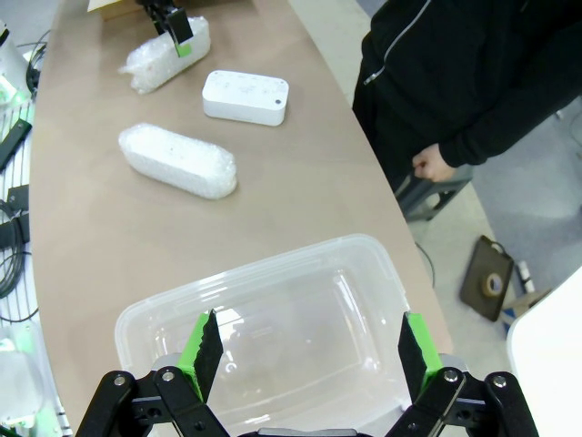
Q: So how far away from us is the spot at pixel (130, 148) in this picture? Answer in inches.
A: About 16.1 inches.
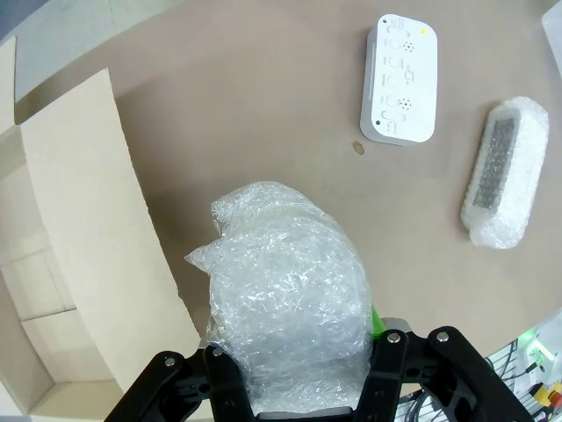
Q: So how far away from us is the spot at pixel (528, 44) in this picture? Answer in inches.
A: About 12.3 inches.
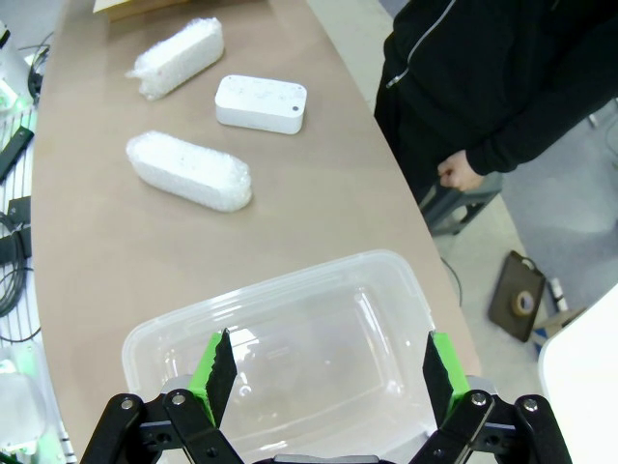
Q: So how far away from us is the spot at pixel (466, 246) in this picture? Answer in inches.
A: About 60.5 inches.
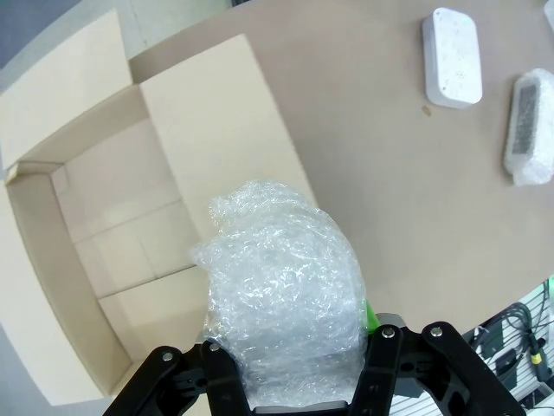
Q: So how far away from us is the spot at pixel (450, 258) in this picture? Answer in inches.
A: About 16.2 inches.
